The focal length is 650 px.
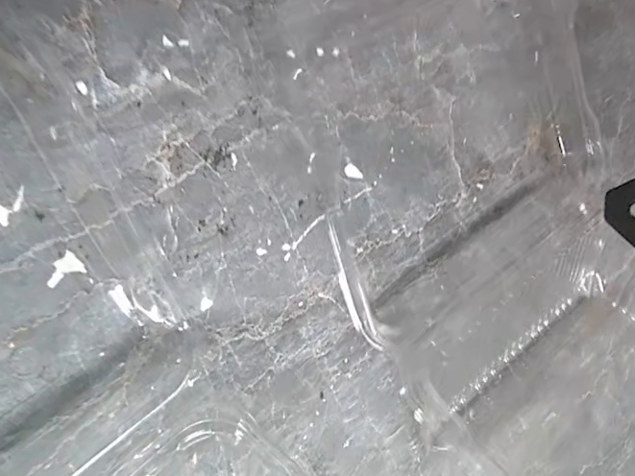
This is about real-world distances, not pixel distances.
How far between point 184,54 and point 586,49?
234mm

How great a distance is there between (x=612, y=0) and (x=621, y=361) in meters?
0.201

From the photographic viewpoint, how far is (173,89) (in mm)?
221

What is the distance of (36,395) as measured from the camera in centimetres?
20.1

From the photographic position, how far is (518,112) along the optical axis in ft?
1.028

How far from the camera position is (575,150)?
1.113 ft

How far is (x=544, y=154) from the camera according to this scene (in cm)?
32.5

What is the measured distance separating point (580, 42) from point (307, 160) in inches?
7.55

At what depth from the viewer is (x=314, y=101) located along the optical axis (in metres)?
0.250

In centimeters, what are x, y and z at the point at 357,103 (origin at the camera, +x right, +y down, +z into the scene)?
(1.8, -5.2, 26.1)

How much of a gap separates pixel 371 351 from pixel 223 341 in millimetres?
65

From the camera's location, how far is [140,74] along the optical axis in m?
0.216

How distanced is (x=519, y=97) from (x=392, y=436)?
16.6 centimetres

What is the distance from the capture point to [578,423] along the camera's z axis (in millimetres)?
341

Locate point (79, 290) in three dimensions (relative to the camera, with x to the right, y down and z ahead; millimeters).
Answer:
(-70, 14, 207)

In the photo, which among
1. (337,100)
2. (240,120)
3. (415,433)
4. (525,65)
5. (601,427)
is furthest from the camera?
(601,427)

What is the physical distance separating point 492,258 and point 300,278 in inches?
4.22

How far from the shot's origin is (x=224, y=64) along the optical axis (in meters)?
0.230

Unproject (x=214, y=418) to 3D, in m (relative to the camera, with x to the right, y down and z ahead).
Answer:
(-0.034, 0.058, 0.231)

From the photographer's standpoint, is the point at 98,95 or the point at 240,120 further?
the point at 240,120

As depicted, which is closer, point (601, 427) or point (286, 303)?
point (286, 303)

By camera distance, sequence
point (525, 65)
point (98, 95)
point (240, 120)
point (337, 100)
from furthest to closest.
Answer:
point (525, 65)
point (337, 100)
point (240, 120)
point (98, 95)

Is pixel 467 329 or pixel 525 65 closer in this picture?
pixel 467 329
